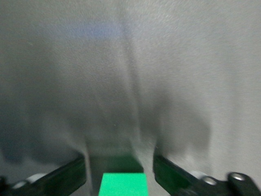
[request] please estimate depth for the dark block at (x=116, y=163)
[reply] 13.4 centimetres
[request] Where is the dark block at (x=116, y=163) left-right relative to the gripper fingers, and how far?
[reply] Left 0.3 centimetres
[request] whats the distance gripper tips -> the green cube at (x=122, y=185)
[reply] 5.0 centimetres
